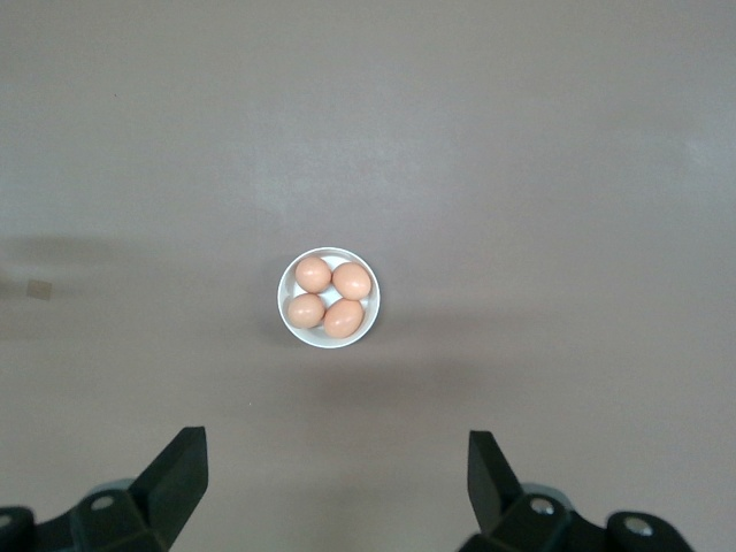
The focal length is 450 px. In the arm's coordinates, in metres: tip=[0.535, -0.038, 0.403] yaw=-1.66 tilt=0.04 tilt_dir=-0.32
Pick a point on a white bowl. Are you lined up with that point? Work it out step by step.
White bowl: pixel (282, 301)
Where the gripper would land: (355, 305)
Offset right in the picture: about -0.087 m
Offset up in the picture: about 0.005 m
Picture right, in the arm's axes = (cos(yaw), sin(yaw)) = (cos(-1.66), sin(-1.66)) = (-0.089, -0.996)
Picture up, in the arm's axes = (-sin(yaw), cos(yaw)) = (0.996, -0.089)
Move = offset right * picture right + offset up * picture up = -0.087 * (-0.089, -0.996) + 0.005 * (0.996, -0.089) = (0.013, 0.086) m
New position = tip + move = (0.535, -0.038) + (0.013, 0.086) = (0.548, 0.048) m
Length of the move = sqrt(0.013^2 + 0.086^2) = 0.087 m
Lined up (within 0.02 m)? 0.087 >= 0.02, so no
